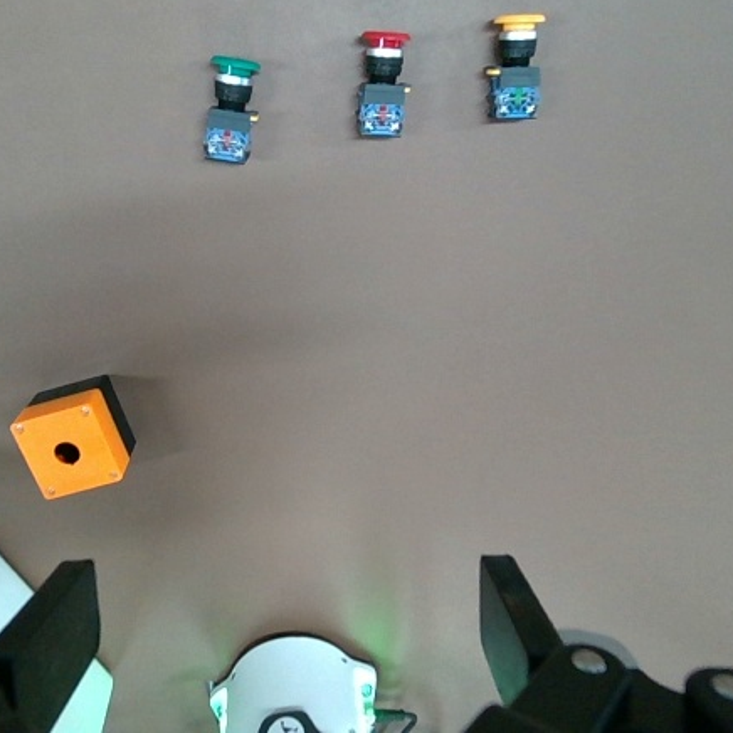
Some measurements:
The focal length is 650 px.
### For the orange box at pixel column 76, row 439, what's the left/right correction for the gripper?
For the orange box at pixel column 76, row 439: 201 mm left.

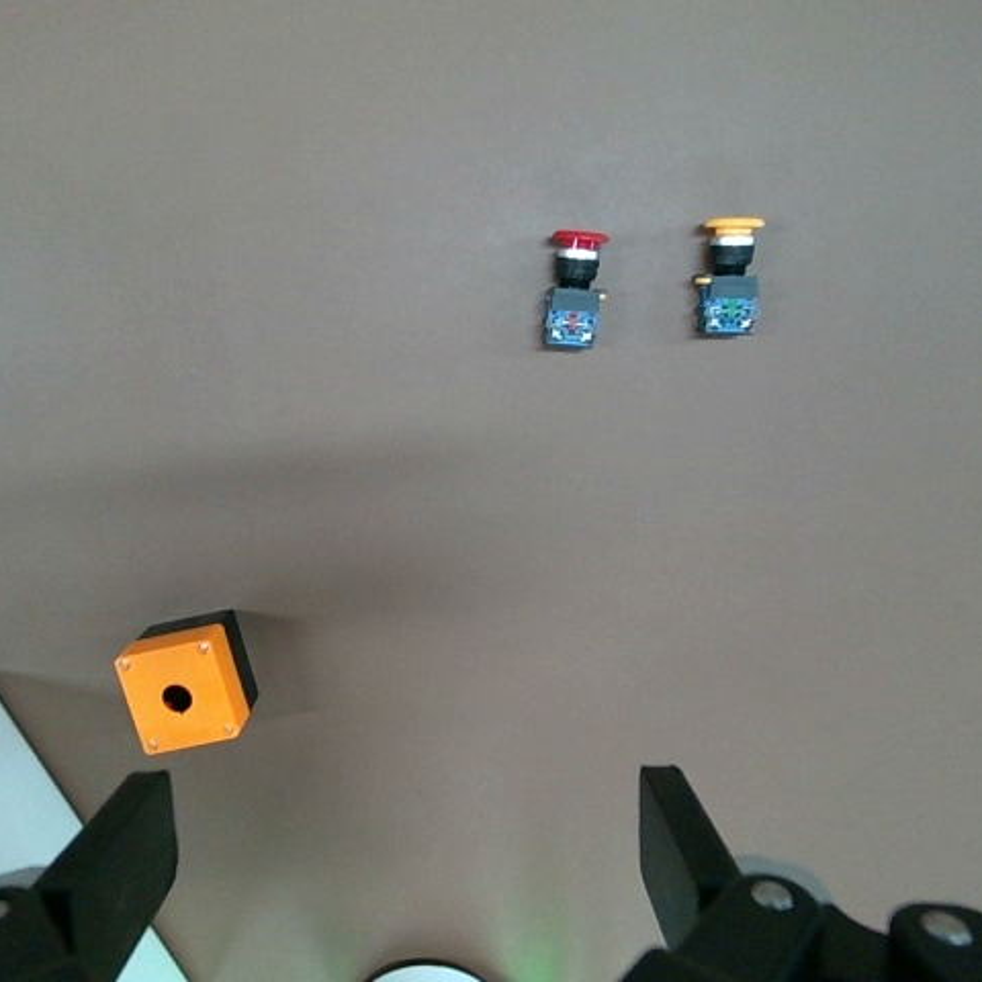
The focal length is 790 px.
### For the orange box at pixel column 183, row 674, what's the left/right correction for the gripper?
For the orange box at pixel column 183, row 674: 180 mm left.

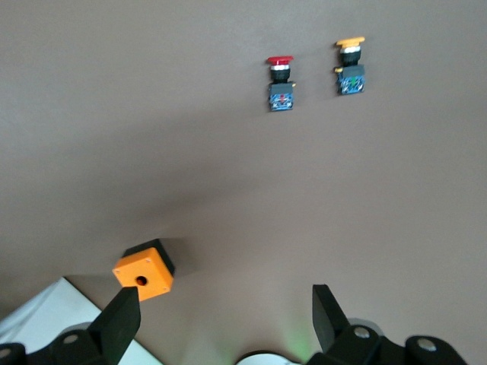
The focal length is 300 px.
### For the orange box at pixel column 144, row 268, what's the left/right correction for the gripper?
For the orange box at pixel column 144, row 268: 156 mm left.

